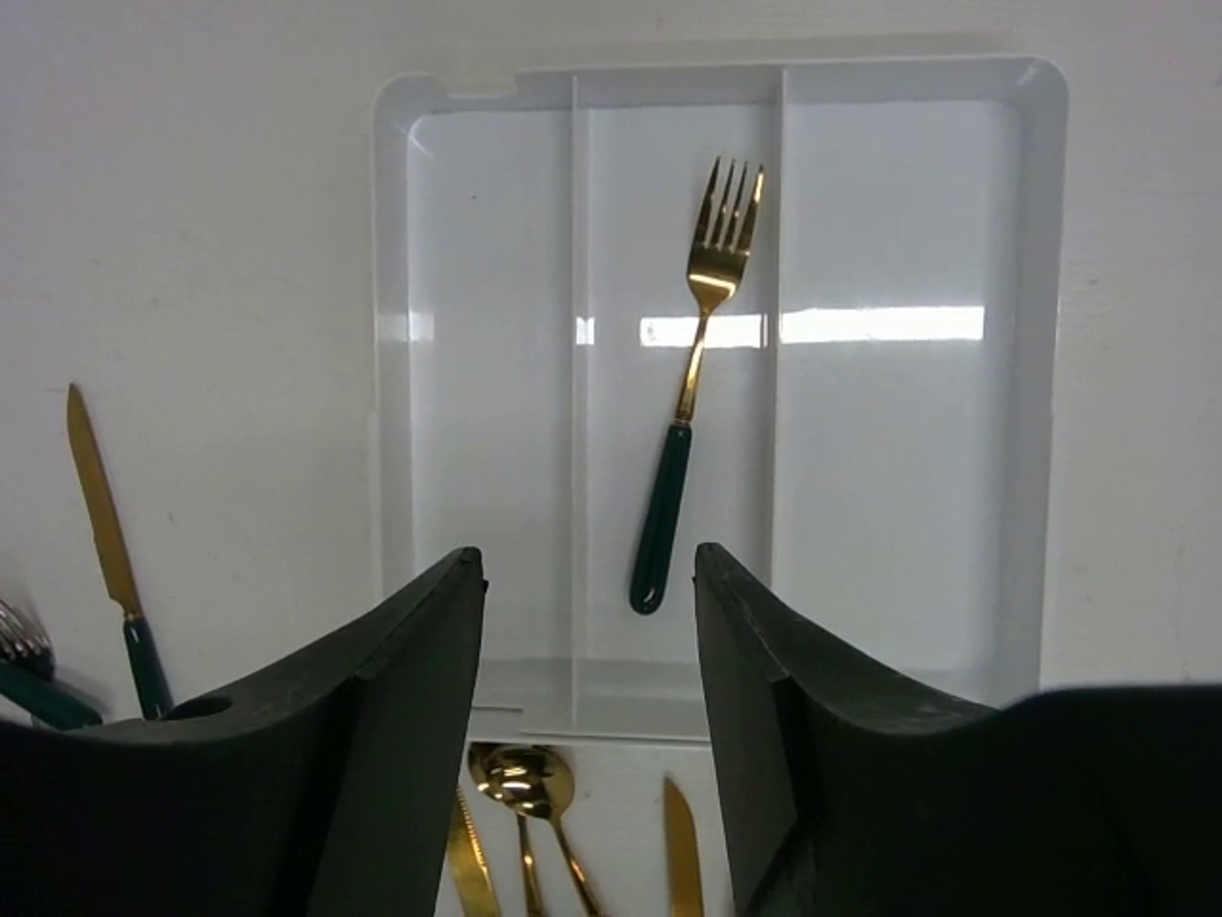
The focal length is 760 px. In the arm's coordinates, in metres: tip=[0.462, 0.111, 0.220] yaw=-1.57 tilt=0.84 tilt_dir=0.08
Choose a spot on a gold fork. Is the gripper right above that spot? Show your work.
Gold fork: pixel (718, 256)
Spot straight below the gripper: (640, 494)
Gap right in the picture: about 0.034 m
Gap up in the picture: about 0.100 m
Picture right, in the arm's axes = (cos(yaw), sin(yaw)) = (cos(-1.57), sin(-1.57)) = (0.001, -1.000)
Picture up, in the arm's axes = (-sin(yaw), cos(yaw)) = (1.000, 0.001)
Move = gap right * picture right + gap up * picture up = 0.034 * (0.001, -1.000) + 0.100 * (1.000, 0.001) = (0.100, -0.034) m
Goal = tip + move = (0.462, 0.111) + (0.100, -0.034) = (0.562, 0.077) m
Distance to move = sqrt(0.100^2 + (-0.034)^2) = 0.106 m
Lined up (within 0.02 m)? 0.106 >= 0.02, so no
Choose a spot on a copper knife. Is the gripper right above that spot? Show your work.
Copper knife: pixel (107, 535)
Spot straight below the gripper: (640, 494)
Gap right in the picture: about -0.256 m
Gap up in the picture: about -0.019 m
Picture right, in the arm's axes = (cos(yaw), sin(yaw)) = (cos(-1.57), sin(-1.57)) = (0.001, -1.000)
Picture up, in the arm's axes = (-sin(yaw), cos(yaw)) = (1.000, 0.001)
Move = gap right * picture right + gap up * picture up = -0.256 * (0.001, -1.000) + (-0.019) * (1.000, 0.001) = (-0.019, 0.256) m
Goal = tip + move = (0.462, 0.111) + (-0.019, 0.256) = (0.443, 0.367) m
Distance to move = sqrt((-0.019)^2 + 0.256^2) = 0.257 m
Lined up (within 0.02 m)? 0.257 >= 0.02, so no
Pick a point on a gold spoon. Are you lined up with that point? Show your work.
Gold spoon: pixel (527, 774)
Spot straight below the gripper: (640, 494)
Gap right in the picture: about -0.052 m
Gap up in the picture: about -0.125 m
Picture right, in the arm's axes = (cos(yaw), sin(yaw)) = (cos(-1.57), sin(-1.57)) = (0.001, -1.000)
Picture up, in the arm's axes = (-sin(yaw), cos(yaw)) = (1.000, 0.001)
Move = gap right * picture right + gap up * picture up = -0.052 * (0.001, -1.000) + (-0.125) * (1.000, 0.001) = (-0.125, 0.052) m
Goal = tip + move = (0.462, 0.111) + (-0.125, 0.052) = (0.337, 0.163) m
Distance to move = sqrt((-0.125)^2 + 0.052^2) = 0.135 m
Lined up (within 0.02 m)? 0.135 >= 0.02, so no
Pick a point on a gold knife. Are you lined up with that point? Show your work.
Gold knife: pixel (680, 830)
Spot straight below the gripper: (640, 494)
Gap right in the picture: about 0.016 m
Gap up in the picture: about -0.158 m
Picture right, in the arm's axes = (cos(yaw), sin(yaw)) = (cos(-1.57), sin(-1.57)) = (0.001, -1.000)
Picture up, in the arm's axes = (-sin(yaw), cos(yaw)) = (1.000, 0.001)
Move = gap right * picture right + gap up * picture up = 0.016 * (0.001, -1.000) + (-0.158) * (1.000, 0.001) = (-0.158, -0.016) m
Goal = tip + move = (0.462, 0.111) + (-0.158, -0.016) = (0.304, 0.095) m
Distance to move = sqrt((-0.158)^2 + (-0.016)^2) = 0.159 m
Lined up (within 0.02 m)? 0.159 >= 0.02, so no
